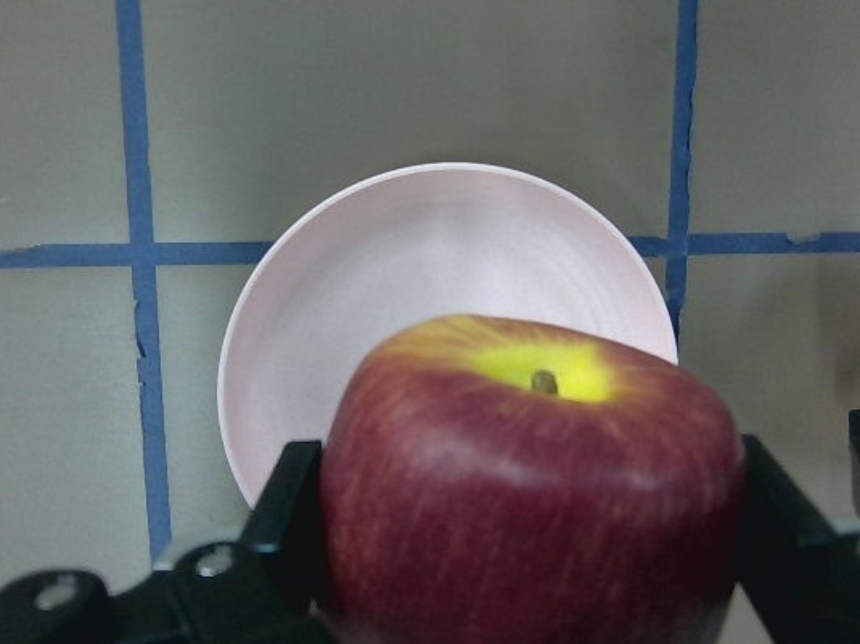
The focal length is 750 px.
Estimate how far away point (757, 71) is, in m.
0.341
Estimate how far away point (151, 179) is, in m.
0.318
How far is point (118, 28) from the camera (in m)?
0.308
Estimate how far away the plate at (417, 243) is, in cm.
30.8
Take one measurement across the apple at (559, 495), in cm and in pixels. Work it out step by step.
True size ≈ 6.8 cm
Opposite edges: (320, 495), (741, 495)
Apparent size = 741 - 320 = 421 px
